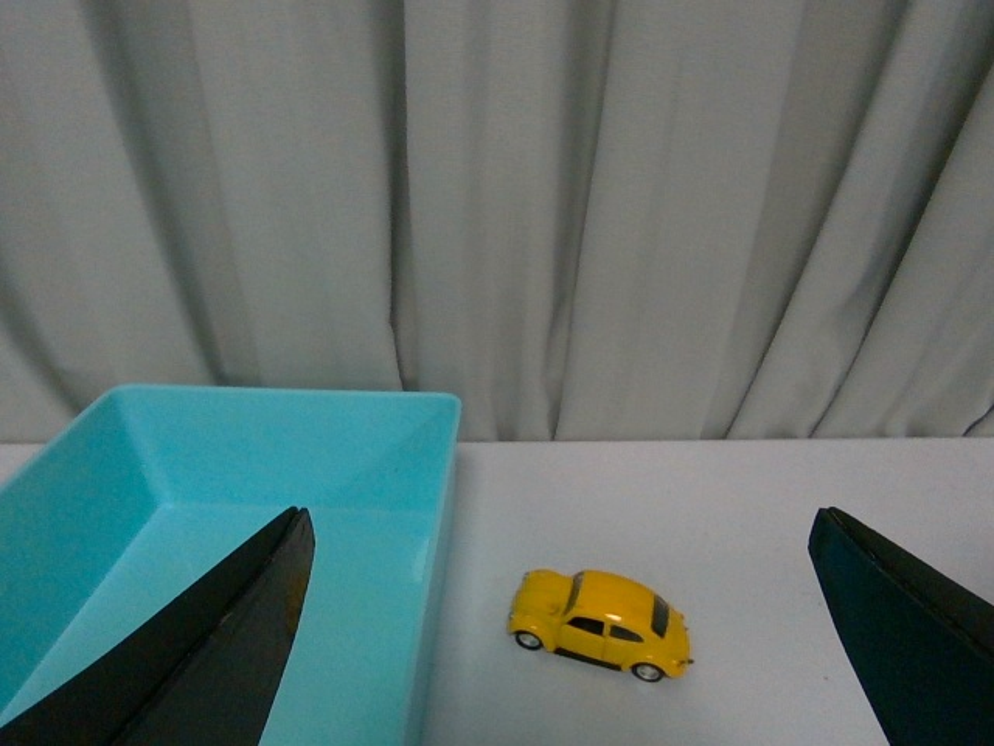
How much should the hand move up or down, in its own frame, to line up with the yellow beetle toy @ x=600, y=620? Down: 217 mm
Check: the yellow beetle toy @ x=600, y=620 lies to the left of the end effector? No
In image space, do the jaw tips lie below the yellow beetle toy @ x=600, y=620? No
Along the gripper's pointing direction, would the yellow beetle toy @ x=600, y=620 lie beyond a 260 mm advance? No
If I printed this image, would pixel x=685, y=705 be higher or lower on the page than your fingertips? Lower
